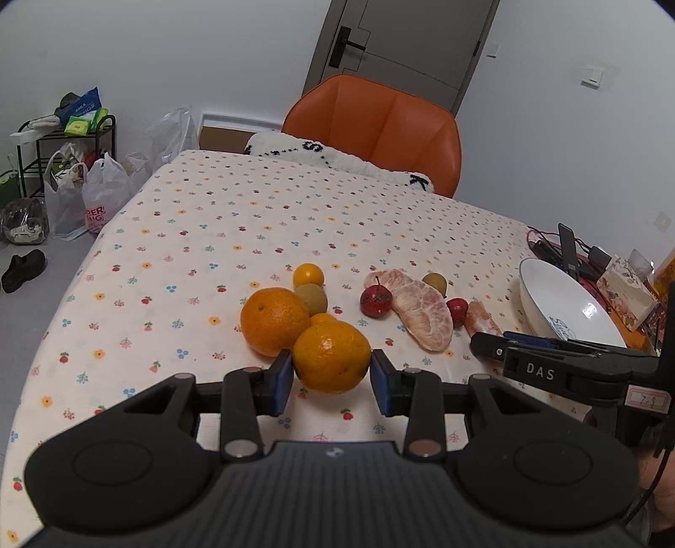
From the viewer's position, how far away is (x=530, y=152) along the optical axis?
3.634 feet

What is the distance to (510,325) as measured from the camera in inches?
11.54

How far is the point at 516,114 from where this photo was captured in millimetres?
1163

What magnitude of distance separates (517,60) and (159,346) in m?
1.769

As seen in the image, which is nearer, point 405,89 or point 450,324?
point 450,324

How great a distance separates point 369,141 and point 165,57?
1237 mm

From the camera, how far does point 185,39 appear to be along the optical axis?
1.093 meters

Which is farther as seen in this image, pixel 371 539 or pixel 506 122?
pixel 506 122

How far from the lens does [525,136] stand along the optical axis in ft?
3.708

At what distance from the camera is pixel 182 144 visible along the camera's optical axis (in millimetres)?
1233

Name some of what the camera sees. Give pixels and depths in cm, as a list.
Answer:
- tablecloth [252,220]: 30.5 cm

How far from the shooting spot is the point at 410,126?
0.764 meters

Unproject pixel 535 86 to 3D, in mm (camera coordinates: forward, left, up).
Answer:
(1029, -902, 862)

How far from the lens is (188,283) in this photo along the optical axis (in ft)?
0.699

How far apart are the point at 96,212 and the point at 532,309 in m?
1.493

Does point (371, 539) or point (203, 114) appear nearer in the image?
point (371, 539)

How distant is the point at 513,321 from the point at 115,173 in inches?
56.06

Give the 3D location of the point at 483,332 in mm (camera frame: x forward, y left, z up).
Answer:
(232, -118, -47)
